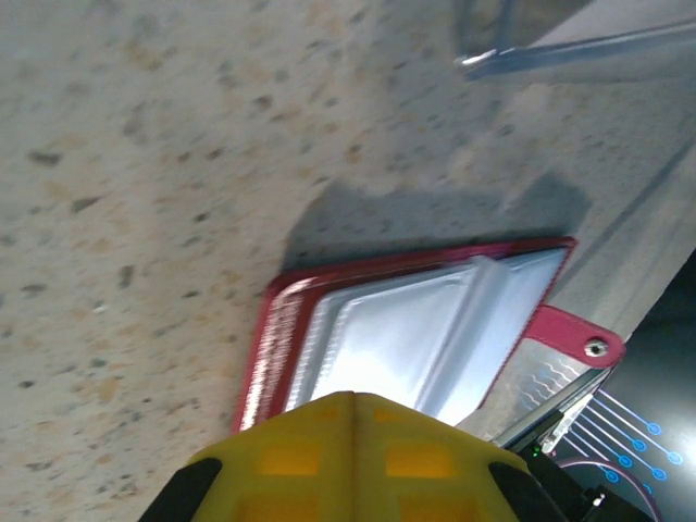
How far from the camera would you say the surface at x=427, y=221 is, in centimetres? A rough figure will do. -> approximately 11 cm
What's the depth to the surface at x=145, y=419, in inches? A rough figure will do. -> approximately 3 in
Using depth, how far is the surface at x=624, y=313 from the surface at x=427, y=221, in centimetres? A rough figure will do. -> approximately 42 cm
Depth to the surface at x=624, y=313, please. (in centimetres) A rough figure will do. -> approximately 43 cm
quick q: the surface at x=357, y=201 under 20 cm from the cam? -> yes
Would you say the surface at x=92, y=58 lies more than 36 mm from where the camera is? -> yes
